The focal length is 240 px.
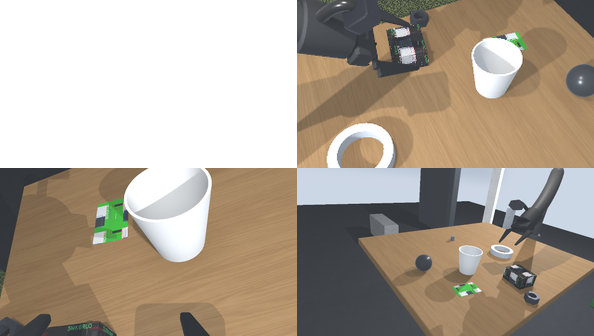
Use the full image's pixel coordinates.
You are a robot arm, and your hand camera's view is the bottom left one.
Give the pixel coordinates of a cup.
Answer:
(171, 200)

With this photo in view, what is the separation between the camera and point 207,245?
288 mm

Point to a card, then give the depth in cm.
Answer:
(111, 222), 35.9 cm

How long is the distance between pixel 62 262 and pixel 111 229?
0.283ft

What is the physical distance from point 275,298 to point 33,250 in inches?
13.50

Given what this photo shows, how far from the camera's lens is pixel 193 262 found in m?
0.279

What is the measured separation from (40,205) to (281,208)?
1.298 ft

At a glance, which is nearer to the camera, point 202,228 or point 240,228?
point 202,228

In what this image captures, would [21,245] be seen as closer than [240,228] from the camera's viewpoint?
No

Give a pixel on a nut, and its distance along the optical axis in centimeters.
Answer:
(1,333), 28.4 centimeters

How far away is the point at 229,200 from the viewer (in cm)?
32.0

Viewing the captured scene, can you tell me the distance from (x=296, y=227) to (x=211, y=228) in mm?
95

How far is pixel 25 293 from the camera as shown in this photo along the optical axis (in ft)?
1.066

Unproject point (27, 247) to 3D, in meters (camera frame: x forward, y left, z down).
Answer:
(0.380, 0.196, -0.006)

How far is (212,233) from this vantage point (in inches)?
11.67

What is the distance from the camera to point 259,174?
332 millimetres

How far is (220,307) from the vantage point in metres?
0.240

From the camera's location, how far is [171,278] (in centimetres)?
27.5

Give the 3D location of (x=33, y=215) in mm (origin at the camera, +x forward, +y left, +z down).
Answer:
(428, 207, -66)
